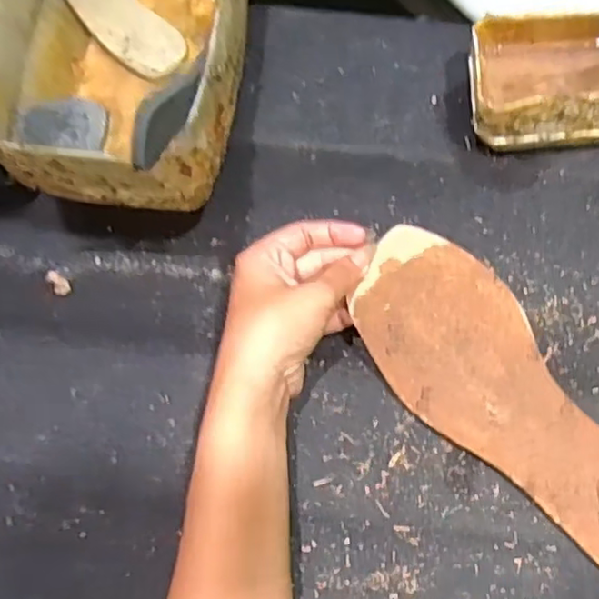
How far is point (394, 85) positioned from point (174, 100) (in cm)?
15.0

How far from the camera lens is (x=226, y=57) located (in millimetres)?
400

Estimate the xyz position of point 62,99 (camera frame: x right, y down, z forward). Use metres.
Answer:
(-0.134, -0.115, 0.459)

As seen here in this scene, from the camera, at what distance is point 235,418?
1.065ft

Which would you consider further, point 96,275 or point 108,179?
point 96,275

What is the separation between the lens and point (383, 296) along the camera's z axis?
37.9 cm

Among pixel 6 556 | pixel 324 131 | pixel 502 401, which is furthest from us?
pixel 324 131

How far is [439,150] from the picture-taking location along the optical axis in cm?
41.1

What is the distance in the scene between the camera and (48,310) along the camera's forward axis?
1.473 ft

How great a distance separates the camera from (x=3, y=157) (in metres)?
0.38

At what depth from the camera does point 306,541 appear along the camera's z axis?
34.9 centimetres

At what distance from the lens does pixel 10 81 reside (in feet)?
1.41

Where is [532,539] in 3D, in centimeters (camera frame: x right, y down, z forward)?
(12.5, 13.0, 31.8)

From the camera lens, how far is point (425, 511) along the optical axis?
1.104 ft

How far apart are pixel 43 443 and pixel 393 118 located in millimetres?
283

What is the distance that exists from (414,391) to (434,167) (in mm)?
147

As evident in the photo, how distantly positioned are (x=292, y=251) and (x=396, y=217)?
0.09 meters

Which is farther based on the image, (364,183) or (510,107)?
(364,183)

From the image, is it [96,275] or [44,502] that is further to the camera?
[96,275]

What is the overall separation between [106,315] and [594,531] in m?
0.32

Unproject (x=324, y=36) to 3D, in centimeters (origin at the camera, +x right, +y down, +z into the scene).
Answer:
(2.3, -16.5, 45.4)

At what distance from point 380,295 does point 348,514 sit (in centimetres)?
12.6

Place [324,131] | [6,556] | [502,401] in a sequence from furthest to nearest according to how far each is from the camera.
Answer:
[324,131]
[6,556]
[502,401]
